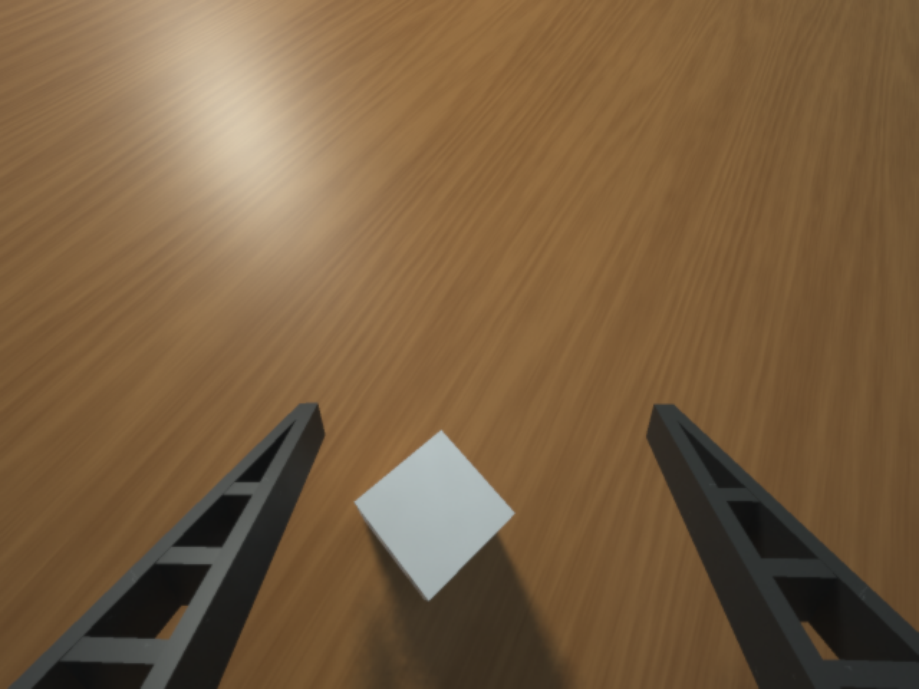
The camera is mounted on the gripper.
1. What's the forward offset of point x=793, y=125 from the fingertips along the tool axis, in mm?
~216 mm
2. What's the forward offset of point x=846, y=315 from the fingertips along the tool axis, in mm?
~95 mm
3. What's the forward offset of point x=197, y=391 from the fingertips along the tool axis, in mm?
~28 mm
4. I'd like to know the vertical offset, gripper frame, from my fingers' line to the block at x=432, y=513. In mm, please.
down by 18 mm
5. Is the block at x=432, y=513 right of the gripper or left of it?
left
